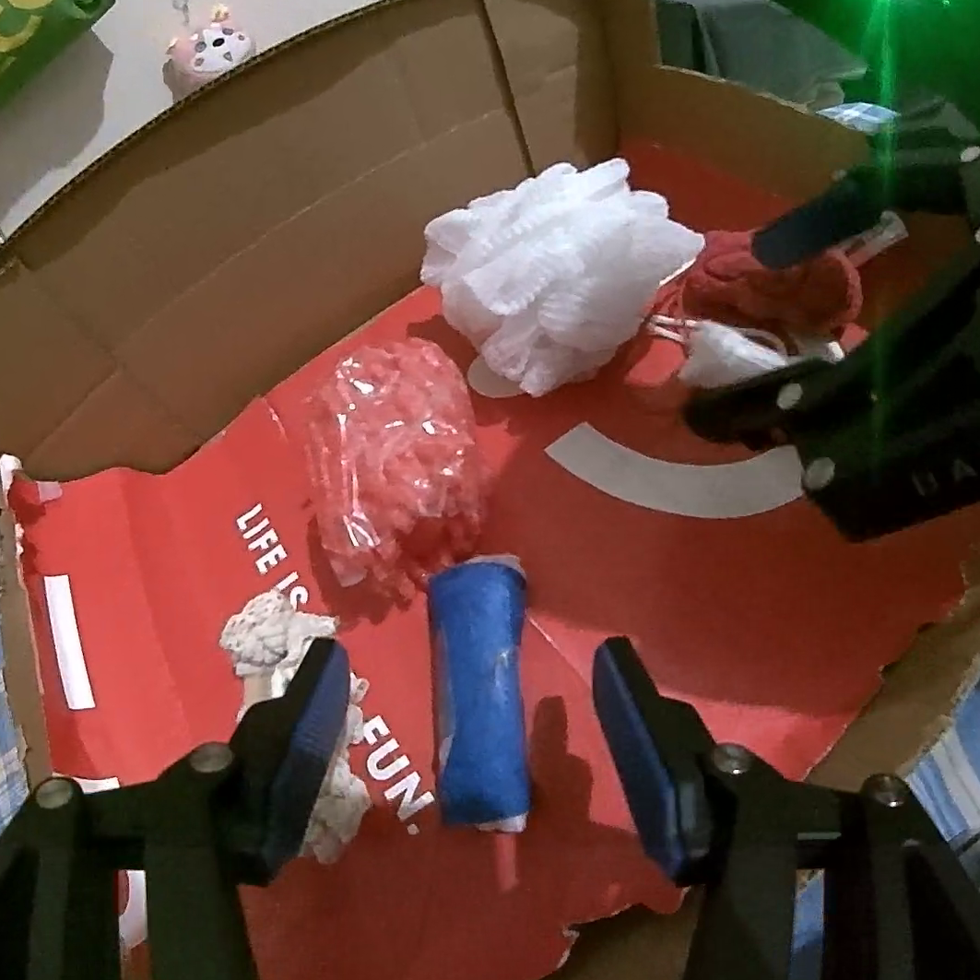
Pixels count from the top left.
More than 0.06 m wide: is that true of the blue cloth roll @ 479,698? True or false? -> false
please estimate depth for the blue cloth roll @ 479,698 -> around 0.146 m
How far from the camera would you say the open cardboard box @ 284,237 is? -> around 0.208 m
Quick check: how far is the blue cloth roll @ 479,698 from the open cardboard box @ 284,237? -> around 0.193 m
